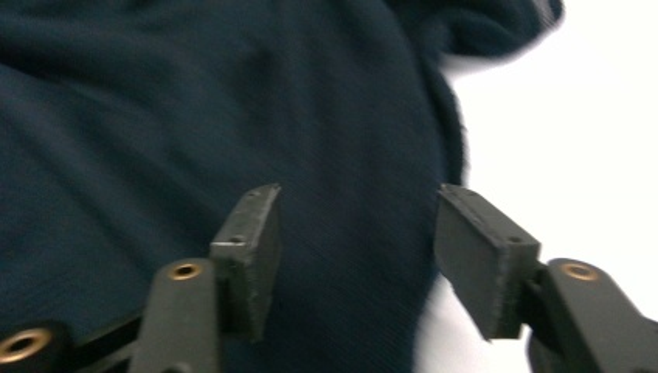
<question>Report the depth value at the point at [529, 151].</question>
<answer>The distance between the lens and the point at [529, 151] is 0.177 metres.</answer>
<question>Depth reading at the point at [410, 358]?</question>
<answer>Relative to the camera, the point at [410, 358] sits at a depth of 0.113 metres.</answer>
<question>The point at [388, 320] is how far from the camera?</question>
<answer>The range from the camera to the point at [388, 320] is 0.120 metres.</answer>
